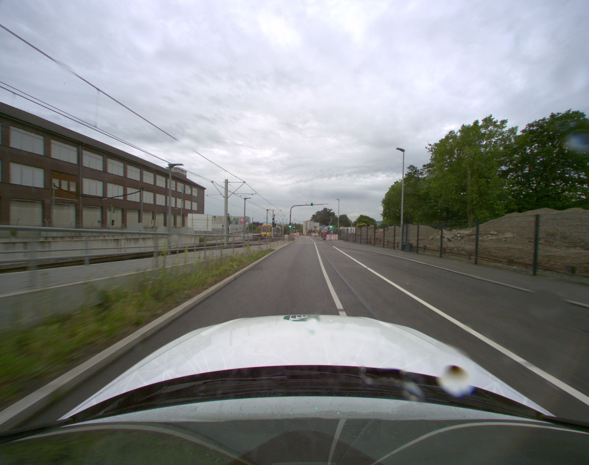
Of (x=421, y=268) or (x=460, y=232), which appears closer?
(x=421, y=268)

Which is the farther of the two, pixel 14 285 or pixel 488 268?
pixel 488 268

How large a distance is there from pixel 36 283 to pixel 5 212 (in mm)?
38724

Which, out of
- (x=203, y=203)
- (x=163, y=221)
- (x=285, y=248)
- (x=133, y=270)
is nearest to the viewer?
(x=133, y=270)

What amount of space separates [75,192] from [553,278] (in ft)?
168

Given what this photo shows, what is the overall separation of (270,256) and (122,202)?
143 feet

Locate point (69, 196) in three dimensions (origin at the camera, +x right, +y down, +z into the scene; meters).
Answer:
(-34.71, -5.27, 33.42)

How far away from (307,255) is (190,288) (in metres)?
9.71

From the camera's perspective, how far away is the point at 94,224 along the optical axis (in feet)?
123

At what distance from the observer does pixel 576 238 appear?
72.6 feet

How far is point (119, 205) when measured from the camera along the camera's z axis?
4183cm

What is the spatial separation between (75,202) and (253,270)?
41.9 metres

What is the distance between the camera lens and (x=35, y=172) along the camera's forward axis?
29.3m

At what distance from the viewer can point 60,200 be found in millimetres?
32186

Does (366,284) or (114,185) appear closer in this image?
(366,284)

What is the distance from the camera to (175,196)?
58981 mm

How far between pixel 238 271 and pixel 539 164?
2559 inches

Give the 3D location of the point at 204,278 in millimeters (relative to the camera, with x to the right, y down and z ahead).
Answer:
(-2699, 1345, 6319)

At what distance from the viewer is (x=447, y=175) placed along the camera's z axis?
3900 cm

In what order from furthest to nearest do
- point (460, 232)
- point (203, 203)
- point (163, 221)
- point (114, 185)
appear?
point (203, 203), point (163, 221), point (114, 185), point (460, 232)

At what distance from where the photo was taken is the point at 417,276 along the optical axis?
7.40m

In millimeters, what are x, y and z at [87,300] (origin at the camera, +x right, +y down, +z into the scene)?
(-3653, 1176, 3808)

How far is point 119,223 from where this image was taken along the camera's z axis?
42362 millimetres
